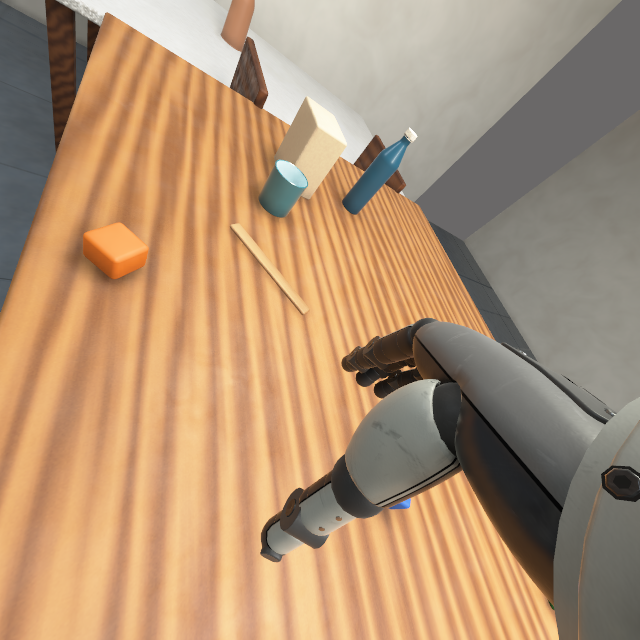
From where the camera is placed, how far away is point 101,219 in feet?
1.261

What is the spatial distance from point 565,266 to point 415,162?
3.000 m

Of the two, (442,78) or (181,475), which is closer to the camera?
(181,475)

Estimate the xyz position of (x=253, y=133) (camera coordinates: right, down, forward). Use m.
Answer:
(-0.184, -0.517, 0.766)

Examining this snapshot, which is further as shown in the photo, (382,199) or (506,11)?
(506,11)

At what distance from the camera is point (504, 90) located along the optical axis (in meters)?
2.787

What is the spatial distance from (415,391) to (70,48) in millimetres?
1650

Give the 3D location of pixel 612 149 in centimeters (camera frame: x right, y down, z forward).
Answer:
(420.6, -245.2, 397.7)

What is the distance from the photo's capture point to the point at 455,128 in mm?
3023

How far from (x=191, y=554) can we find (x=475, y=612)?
445 mm

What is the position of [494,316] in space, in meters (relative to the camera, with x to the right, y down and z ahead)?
(2.686, -0.054, 4.257)

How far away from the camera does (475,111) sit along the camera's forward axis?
114.51 inches

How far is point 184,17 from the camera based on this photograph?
1281 mm

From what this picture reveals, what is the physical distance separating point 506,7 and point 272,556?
145.04 inches

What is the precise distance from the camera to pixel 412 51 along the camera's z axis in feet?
7.673

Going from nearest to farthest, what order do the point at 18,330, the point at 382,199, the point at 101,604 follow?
1. the point at 101,604
2. the point at 18,330
3. the point at 382,199

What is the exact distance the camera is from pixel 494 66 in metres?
2.577

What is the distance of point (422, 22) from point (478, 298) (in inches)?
130.19

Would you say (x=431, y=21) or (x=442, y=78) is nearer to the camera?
(x=431, y=21)

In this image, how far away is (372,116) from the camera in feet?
8.931

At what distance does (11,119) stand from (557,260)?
6.016 metres

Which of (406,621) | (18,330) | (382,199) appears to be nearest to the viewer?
(18,330)

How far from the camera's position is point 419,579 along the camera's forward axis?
392 mm
